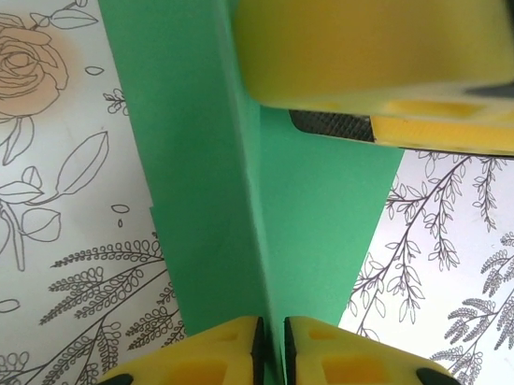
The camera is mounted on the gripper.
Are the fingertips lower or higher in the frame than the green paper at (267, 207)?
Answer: Lower.
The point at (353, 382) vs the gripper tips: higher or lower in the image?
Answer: Lower.
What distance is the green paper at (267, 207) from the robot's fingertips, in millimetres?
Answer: 39 mm.
